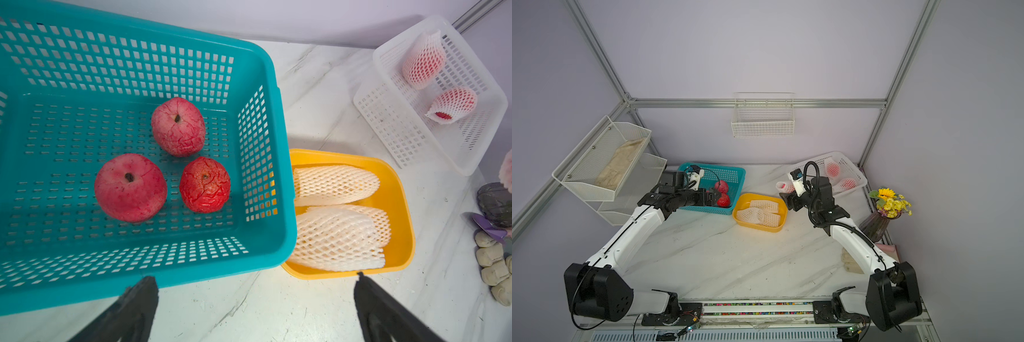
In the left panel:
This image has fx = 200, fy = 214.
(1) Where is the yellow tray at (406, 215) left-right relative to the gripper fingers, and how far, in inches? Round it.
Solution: 9 in right
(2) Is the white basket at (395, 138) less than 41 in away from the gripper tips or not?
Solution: yes
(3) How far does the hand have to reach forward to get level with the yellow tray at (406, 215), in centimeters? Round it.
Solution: approximately 20 cm
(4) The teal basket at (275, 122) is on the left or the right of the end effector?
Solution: right
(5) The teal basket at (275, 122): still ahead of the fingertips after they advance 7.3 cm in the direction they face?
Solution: yes
